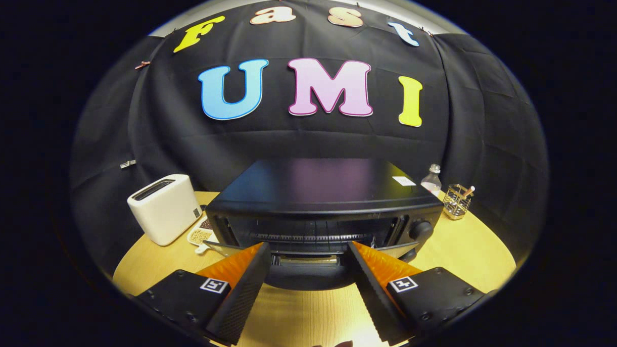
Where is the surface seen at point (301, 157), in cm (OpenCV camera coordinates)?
(-3.0, -7.6, 69.7)

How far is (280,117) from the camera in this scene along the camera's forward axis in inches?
24.87

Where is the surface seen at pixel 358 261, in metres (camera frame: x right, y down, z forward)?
(0.037, 0.074, 0.101)

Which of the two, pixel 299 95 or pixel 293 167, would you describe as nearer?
pixel 293 167

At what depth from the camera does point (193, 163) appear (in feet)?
2.139

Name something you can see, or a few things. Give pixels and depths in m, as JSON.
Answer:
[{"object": "toaster oven", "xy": [324, 213], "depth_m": 0.173}]

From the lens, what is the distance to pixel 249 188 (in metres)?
0.229

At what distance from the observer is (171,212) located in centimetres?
30.4

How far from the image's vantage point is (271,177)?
0.269 meters

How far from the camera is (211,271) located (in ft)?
0.256

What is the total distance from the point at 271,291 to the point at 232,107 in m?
0.721

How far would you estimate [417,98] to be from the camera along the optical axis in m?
0.631

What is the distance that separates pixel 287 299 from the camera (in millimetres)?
201

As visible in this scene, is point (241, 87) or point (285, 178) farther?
point (241, 87)

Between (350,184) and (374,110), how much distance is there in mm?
577

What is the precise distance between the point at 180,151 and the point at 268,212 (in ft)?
2.438

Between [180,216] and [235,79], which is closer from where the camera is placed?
[180,216]

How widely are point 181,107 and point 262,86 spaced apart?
1.353 ft
